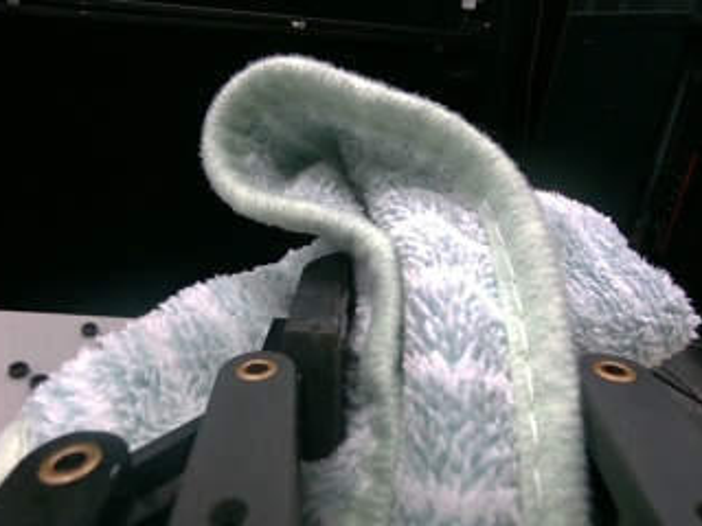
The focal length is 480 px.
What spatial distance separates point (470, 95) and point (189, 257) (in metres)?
1.007

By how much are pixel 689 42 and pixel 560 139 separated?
446mm

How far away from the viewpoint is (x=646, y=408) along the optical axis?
62mm

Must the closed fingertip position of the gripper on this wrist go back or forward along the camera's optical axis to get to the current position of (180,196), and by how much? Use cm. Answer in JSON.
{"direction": "forward", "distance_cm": 99.1}

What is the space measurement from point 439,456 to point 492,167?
4.7 centimetres

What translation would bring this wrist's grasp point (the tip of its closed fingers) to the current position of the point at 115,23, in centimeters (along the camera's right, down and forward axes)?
(-45.7, -46.1, 79.4)

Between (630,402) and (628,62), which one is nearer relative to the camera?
(630,402)

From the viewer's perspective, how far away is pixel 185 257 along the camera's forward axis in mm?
1162

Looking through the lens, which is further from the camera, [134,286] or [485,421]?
[134,286]

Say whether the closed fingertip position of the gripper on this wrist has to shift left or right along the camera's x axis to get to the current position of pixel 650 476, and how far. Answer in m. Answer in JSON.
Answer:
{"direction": "right", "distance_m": 0.022}

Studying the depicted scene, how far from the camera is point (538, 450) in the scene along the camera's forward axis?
0.064 m

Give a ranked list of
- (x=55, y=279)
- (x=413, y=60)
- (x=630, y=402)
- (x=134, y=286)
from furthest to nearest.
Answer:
(x=413, y=60), (x=134, y=286), (x=55, y=279), (x=630, y=402)

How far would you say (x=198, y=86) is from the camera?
103.2 cm

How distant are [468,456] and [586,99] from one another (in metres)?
1.787

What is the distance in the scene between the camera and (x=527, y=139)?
5.314 ft

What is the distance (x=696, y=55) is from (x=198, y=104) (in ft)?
5.768

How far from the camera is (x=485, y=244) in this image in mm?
80

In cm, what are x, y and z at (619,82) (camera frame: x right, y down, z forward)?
(85.5, -57.6, 148.4)

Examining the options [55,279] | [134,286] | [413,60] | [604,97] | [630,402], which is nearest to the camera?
[630,402]

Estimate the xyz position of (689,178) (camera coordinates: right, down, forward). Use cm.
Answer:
(134.4, -33.5, 184.2)

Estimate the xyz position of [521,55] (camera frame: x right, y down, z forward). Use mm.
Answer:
(532, -649, 1472)

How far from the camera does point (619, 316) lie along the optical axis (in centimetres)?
8.7

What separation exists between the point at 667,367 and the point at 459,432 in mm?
2043

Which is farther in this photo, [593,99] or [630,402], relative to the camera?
[593,99]

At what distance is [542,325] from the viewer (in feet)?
0.236

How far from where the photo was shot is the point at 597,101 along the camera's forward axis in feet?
5.074

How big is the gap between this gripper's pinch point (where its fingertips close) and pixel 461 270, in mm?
36
